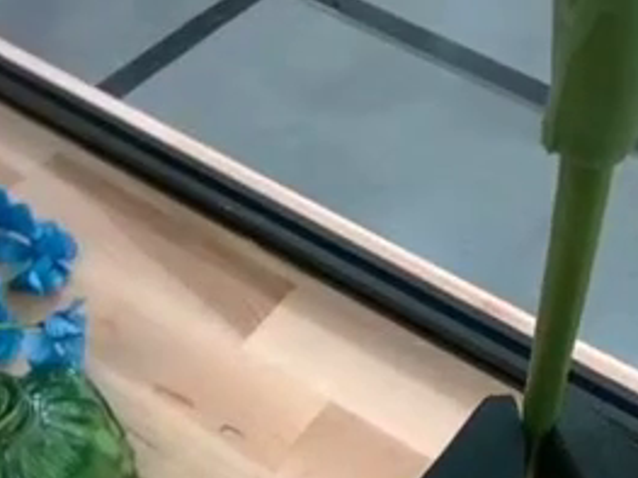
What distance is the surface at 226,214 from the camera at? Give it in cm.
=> approximately 44.1 cm
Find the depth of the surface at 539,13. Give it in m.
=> approximately 1.936 m
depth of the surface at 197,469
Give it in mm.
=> approximately 361 mm
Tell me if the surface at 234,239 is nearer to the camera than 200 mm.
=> no
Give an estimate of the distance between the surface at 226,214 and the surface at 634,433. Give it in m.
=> approximately 0.239 m
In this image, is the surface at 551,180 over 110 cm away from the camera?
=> yes
